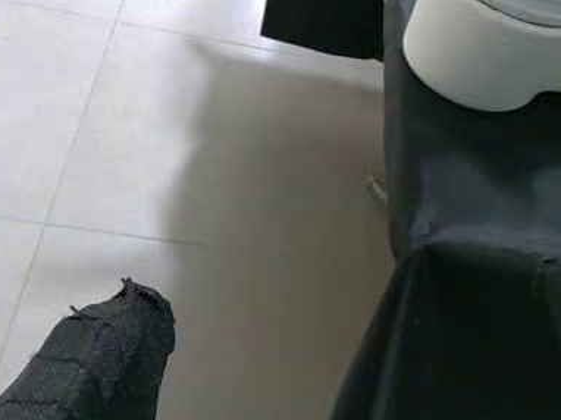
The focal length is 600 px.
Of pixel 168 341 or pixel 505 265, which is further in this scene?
pixel 505 265

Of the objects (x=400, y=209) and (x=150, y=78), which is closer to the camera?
(x=400, y=209)

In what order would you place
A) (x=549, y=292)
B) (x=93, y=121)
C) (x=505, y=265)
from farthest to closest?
1. (x=93, y=121)
2. (x=505, y=265)
3. (x=549, y=292)

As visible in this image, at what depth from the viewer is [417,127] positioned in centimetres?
23.4

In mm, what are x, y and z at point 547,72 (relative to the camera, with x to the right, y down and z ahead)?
(106, -55, 234)

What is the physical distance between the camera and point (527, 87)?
0.238 metres

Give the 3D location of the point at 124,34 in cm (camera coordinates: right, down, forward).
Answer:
(-27.8, -31.4, 111.2)

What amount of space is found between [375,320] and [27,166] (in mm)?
819

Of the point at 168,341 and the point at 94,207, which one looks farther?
the point at 94,207

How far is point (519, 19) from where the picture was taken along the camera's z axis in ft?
0.698

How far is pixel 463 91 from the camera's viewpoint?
0.240m

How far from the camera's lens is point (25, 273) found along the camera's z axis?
2.715ft

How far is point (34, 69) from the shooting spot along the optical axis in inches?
39.99

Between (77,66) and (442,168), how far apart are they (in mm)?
936

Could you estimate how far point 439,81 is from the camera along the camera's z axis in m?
0.242

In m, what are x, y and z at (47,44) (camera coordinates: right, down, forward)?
(-0.391, -0.278, 1.053)

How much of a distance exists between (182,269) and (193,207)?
107 mm

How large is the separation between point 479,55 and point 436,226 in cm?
7.2

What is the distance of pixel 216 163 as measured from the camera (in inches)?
38.79

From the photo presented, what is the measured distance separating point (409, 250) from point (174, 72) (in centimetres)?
94.9

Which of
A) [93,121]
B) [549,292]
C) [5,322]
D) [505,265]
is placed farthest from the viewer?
[93,121]

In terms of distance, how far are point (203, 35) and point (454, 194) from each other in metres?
1.024

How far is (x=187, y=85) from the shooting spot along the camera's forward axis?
1.074 metres
